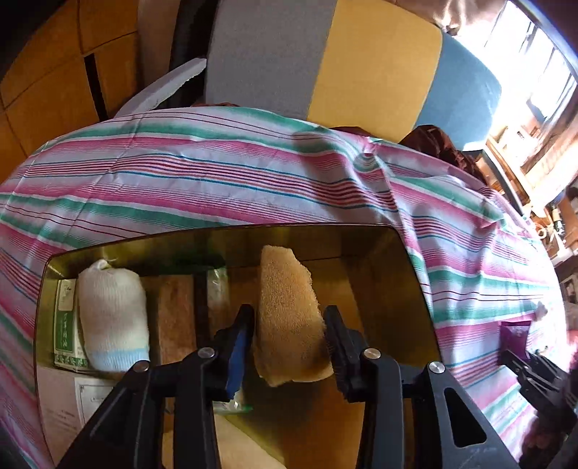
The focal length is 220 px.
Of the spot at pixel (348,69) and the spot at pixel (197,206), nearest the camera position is the spot at pixel (197,206).
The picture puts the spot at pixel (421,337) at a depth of 12.1 cm.
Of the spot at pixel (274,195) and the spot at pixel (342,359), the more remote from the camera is the spot at pixel (274,195).
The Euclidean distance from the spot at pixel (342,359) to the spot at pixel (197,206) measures 17.6 cm.
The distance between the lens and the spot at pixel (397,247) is 14.2 cm.
